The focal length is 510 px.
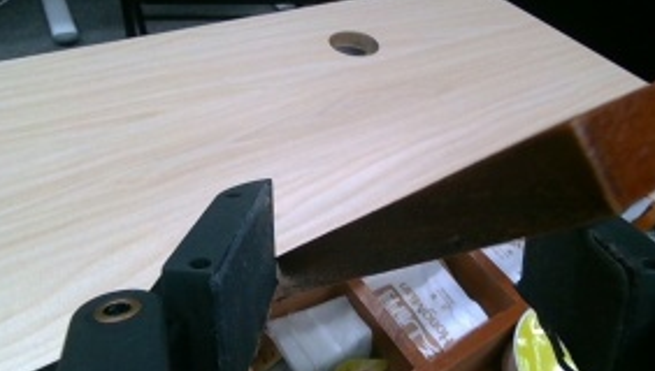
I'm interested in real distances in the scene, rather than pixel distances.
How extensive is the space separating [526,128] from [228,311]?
0.402m

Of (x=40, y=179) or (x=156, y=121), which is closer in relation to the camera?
(x=40, y=179)

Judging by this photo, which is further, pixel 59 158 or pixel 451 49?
pixel 451 49

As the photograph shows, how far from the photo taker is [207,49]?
18.17 inches

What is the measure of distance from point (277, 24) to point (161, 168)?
9.04 inches

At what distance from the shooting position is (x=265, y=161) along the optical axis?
361mm

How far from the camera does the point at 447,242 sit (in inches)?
2.52

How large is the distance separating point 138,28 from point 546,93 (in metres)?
0.917

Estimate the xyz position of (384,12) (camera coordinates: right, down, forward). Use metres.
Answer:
(0.064, -0.191, 0.557)

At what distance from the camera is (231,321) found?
75 mm

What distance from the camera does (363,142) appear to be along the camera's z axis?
0.387 meters

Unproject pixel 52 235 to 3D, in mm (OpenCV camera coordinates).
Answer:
(-157, 29, 298)

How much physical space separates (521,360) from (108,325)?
194mm

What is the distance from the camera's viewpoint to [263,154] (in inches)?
14.44

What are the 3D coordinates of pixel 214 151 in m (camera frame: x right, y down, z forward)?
(-0.079, -0.024, 0.363)

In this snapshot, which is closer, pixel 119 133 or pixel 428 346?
pixel 428 346

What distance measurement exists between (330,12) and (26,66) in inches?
11.33

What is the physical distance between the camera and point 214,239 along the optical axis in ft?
0.255

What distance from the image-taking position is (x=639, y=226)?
279mm

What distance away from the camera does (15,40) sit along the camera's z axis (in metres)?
1.559

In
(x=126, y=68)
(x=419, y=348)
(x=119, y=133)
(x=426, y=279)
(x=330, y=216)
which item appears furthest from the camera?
(x=126, y=68)

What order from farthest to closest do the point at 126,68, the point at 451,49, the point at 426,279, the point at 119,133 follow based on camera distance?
the point at 451,49, the point at 126,68, the point at 119,133, the point at 426,279

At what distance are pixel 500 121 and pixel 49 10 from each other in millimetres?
1630
